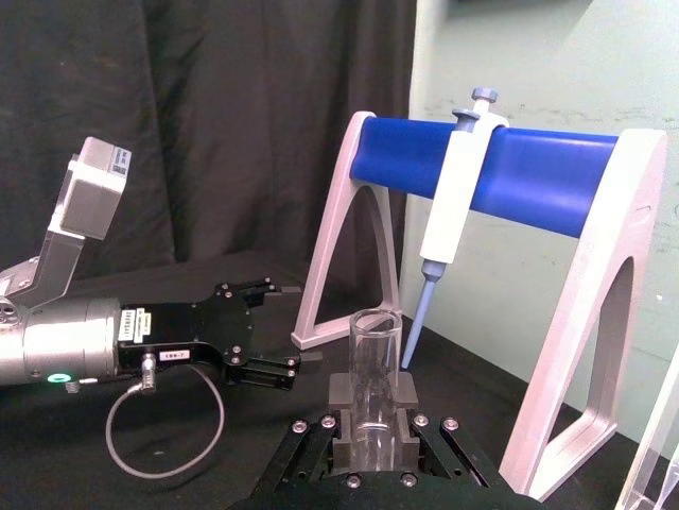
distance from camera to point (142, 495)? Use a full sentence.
From the lens, point (142, 495) is about 31.2 centimeters away.
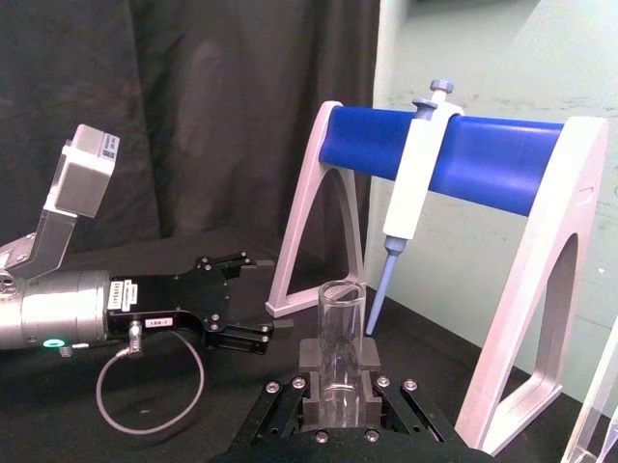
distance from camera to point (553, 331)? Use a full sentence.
From the lens, point (553, 331) is about 35.2 centimeters away.
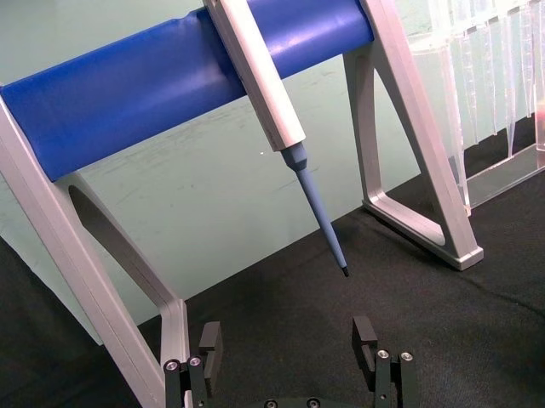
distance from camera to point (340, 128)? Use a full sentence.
From the lens, point (340, 128) is about 75.8 centimeters away.
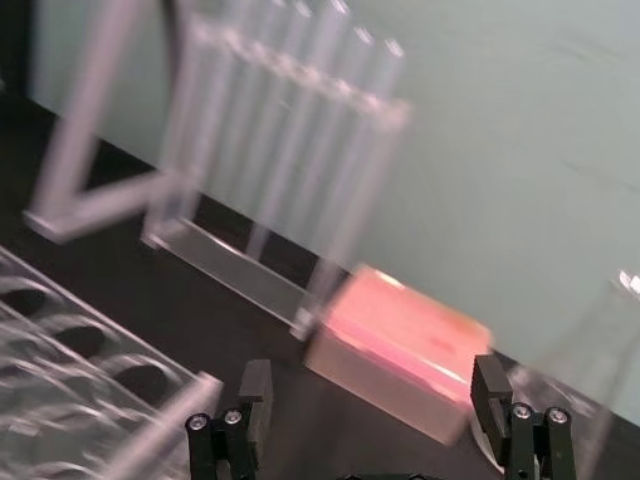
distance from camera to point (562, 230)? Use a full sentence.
From the lens, point (562, 230) is about 70.2 centimeters away.
